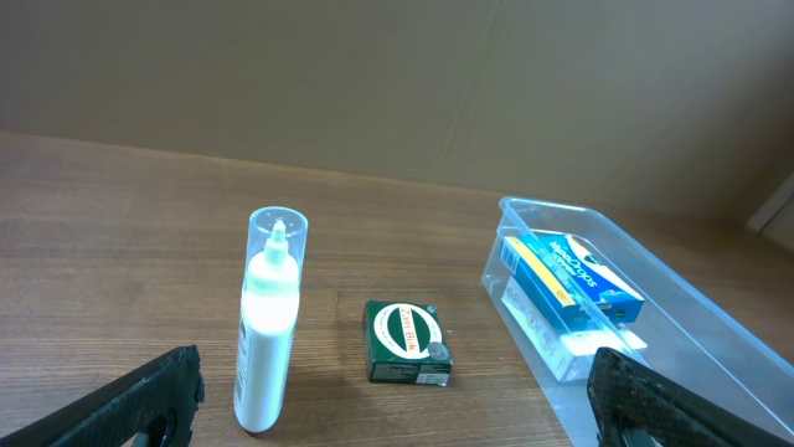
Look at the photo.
- Lateral shift needed to align the end effector with the container near 704,352?
- Right 0.247 meters.
- Ignoring left-right and up-down, how far ahead of the fingers along the gripper's axis is the container near 704,352?
- 0.173 meters.
- Compute the lateral displacement of the green box near 410,359 from the center of the fingertips.
- Right 0.009 meters.
